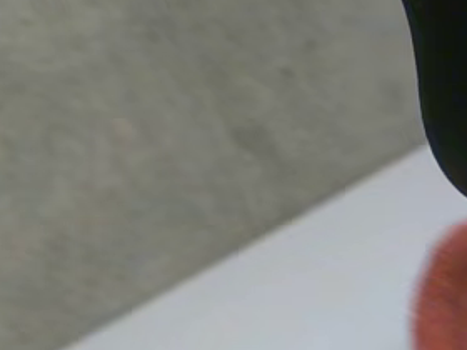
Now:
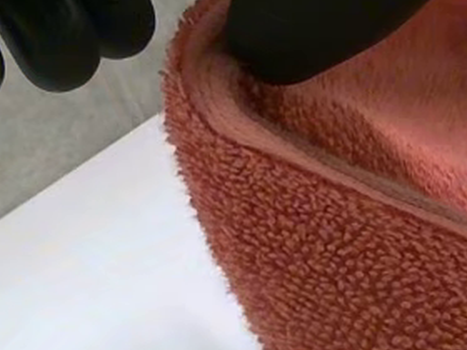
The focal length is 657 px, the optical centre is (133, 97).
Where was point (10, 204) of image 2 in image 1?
[129, 305]
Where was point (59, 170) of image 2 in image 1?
[179, 276]
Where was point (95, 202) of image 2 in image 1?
[225, 324]
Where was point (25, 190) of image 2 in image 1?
[145, 293]
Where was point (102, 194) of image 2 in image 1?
[231, 315]
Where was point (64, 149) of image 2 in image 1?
[185, 255]
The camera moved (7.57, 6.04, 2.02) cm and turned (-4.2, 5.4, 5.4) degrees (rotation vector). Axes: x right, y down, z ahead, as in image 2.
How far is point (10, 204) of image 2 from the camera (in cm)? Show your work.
Same point in image 1: (129, 305)
Lens distortion: small
Without the rotation = (129, 305) rotated by (4.2, -5.4, -5.4) degrees = (85, 256)
Parallax in x = 85 − 10 = 75 px
Pixels from centre = 85 − 133 = -48 px
Depth = (focal length × move right − pixels from centre × move ahead) / parallax = (657 × 7.57 − (-48) × 2.02) / 75 = (4973.49 − (-96.96)) / 75 = 5070.45 / 75 = 67.6 cm
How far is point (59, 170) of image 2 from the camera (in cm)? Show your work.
Same point in image 1: (179, 276)
Lens distortion: small
Without the rotation = (179, 276) rotated by (4.2, -5.4, -5.4) degrees = (131, 223)
Parallax in x = 131 − 59 = 72 px
Pixels from centre = 131 − 133 = -2 px
Depth = (focal length × move right − pixels from centre × move ahead) / parallax = (657 × 7.57 − (-2) × 2.02) / 72 = (4973.49 − (-4.04)) / 72 = 4977.53 / 72 = 69.1 cm
